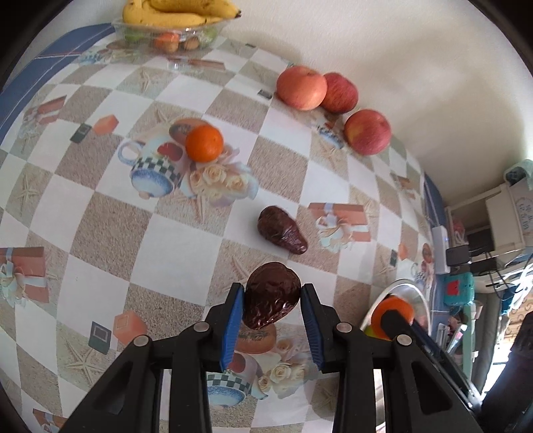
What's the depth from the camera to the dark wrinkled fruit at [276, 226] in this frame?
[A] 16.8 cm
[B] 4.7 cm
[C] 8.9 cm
A
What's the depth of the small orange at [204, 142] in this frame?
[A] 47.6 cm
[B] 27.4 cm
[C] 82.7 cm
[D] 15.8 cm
D
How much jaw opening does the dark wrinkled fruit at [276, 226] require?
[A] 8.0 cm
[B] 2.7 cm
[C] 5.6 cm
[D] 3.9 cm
B
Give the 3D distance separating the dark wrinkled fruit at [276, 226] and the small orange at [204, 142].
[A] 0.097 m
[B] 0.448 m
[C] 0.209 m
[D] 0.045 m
A
